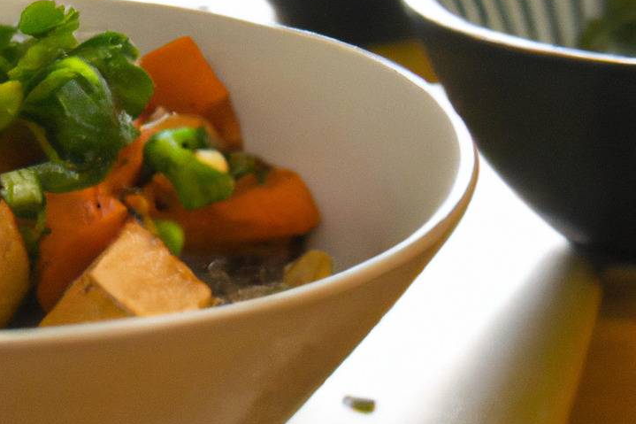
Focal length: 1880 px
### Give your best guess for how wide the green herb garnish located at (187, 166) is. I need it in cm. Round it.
1

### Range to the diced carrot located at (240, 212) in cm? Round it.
38

